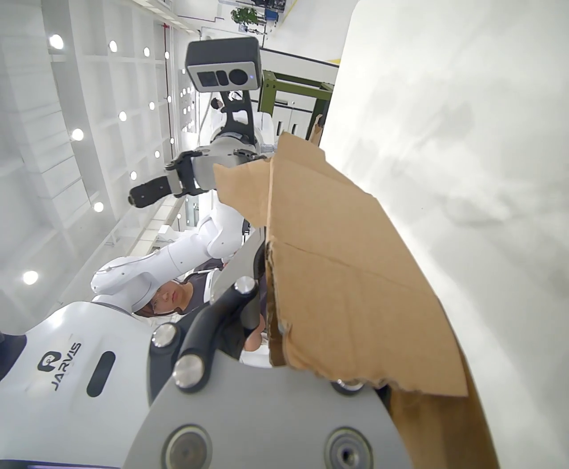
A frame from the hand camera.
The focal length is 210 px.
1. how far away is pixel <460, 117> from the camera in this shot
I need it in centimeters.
The camera is 21.6 cm from pixel <460, 117>.
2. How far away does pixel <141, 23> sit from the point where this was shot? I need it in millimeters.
It's 4820 mm away.
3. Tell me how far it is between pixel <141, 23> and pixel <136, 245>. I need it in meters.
~5.508 m
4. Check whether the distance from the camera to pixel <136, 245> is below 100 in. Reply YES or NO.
NO
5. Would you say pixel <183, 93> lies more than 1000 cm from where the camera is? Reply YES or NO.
NO
